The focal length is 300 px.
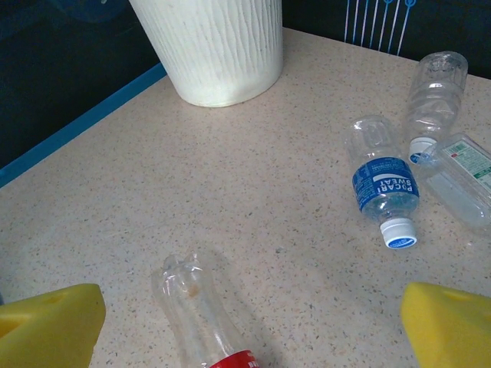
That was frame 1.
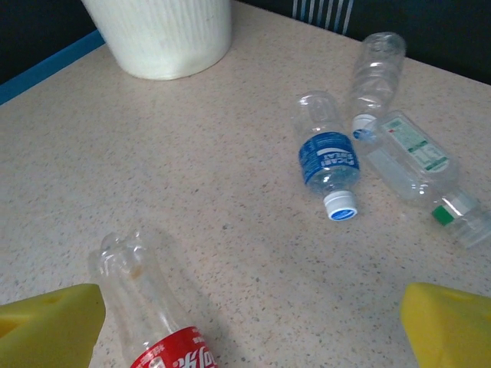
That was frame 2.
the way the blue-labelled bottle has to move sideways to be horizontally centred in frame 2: left.
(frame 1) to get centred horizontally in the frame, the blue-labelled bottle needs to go left.
